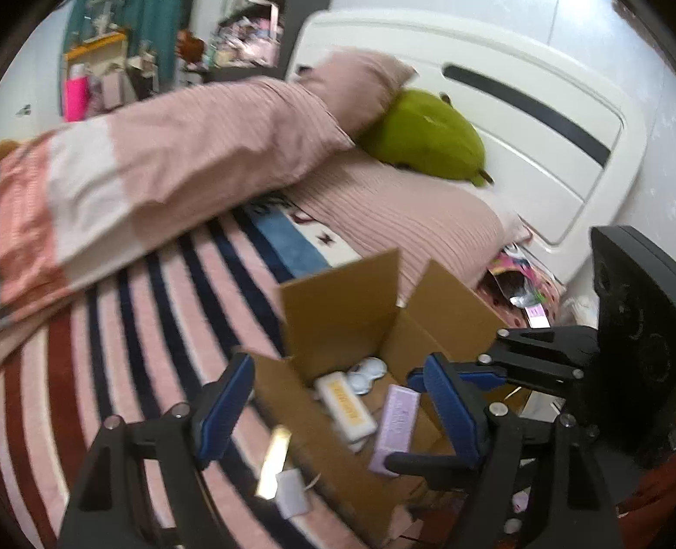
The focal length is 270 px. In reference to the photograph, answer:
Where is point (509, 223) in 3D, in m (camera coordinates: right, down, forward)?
(0.401, -0.124, 0.523)

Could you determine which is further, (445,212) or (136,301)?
(445,212)

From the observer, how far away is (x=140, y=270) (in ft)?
1.255

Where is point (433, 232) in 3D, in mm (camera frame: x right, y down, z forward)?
(163, -73, 430)

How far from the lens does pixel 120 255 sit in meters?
0.337

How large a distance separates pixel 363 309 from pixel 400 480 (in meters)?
0.203

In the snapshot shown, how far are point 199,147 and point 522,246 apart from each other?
775 millimetres

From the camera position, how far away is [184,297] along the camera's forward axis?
365 millimetres

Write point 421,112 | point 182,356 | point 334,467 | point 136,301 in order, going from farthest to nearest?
point 421,112 → point 136,301 → point 182,356 → point 334,467

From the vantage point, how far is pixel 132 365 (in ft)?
0.869

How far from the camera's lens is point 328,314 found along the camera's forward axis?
0.751ft

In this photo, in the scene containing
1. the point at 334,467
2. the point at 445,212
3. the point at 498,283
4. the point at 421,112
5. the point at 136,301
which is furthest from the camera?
the point at 421,112

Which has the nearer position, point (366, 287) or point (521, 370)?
point (521, 370)

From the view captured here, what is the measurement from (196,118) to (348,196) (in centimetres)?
34.4

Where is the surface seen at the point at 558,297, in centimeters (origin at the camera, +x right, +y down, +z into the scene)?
(55.7, 5.1, 49.9)

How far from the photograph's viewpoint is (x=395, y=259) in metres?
0.256

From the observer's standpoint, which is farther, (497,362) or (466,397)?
(497,362)

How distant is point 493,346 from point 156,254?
527 mm

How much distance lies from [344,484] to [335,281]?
0.504 ft

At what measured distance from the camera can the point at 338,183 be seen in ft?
1.767

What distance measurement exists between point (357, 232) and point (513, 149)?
49.3 cm

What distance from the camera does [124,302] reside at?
330mm

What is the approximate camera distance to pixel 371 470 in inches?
8.95
